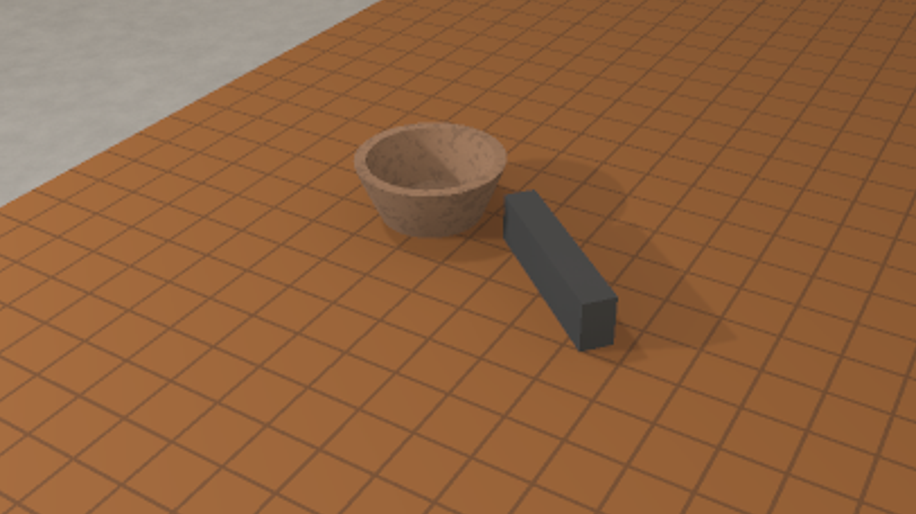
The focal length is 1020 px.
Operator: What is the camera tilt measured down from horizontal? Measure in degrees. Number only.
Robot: 34
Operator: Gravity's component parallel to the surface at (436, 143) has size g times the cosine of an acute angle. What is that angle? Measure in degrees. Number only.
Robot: 20
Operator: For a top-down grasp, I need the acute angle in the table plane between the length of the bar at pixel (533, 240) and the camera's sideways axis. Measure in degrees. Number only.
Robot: 72
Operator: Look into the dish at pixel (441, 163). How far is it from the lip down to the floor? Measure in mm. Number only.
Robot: 20
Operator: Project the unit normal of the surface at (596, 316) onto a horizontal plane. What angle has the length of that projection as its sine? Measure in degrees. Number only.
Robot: 90
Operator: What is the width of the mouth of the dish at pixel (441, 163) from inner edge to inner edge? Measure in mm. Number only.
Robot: 50
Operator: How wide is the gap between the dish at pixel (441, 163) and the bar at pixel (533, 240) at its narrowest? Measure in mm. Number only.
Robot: 7
